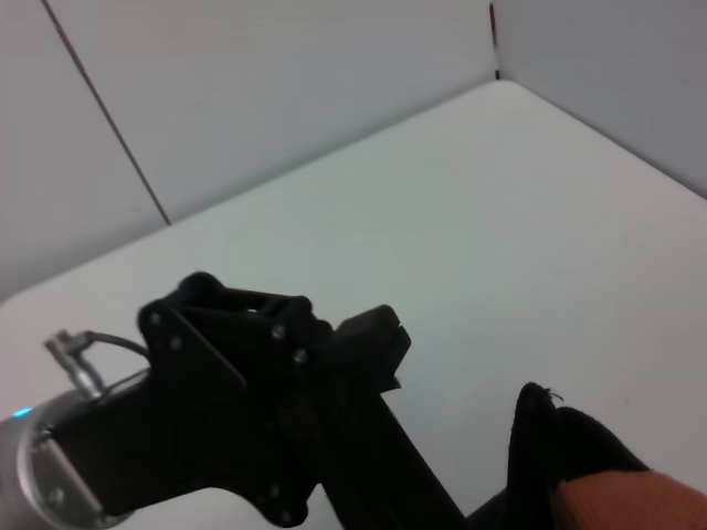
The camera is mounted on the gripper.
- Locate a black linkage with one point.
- (276, 410)
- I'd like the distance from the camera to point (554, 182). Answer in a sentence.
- I'd say 60.3 cm.
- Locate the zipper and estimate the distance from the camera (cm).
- I don't see any zipper in this image.
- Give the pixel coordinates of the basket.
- I don't see the basket anywhere in the frame.
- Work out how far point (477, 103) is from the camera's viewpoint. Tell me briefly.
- 72.7 cm from the camera.
